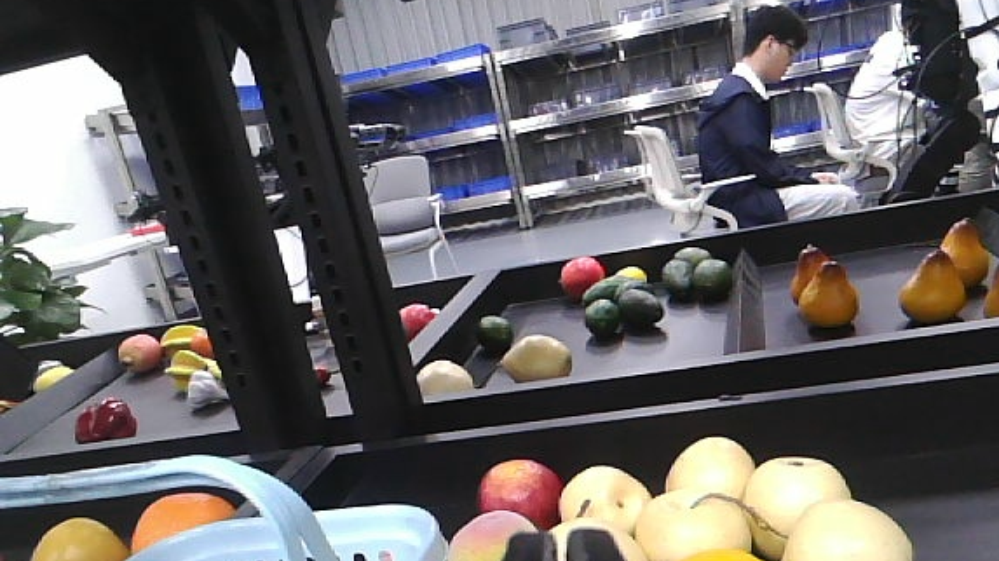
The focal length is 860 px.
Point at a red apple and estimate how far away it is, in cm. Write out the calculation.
Pixel: (583, 270)
Edges: (563, 291), (595, 259)
Size in pixels = sqrt((595 - 563)^2 + (291 - 259)^2) = 45 px
Actual size ≈ 8.1 cm
Depth = focal length * actual size / size in pixels = 860 * 8.1 / 45 = 154.8 cm
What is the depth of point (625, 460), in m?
0.825
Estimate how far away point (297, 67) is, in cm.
78.8
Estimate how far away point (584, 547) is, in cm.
11.1
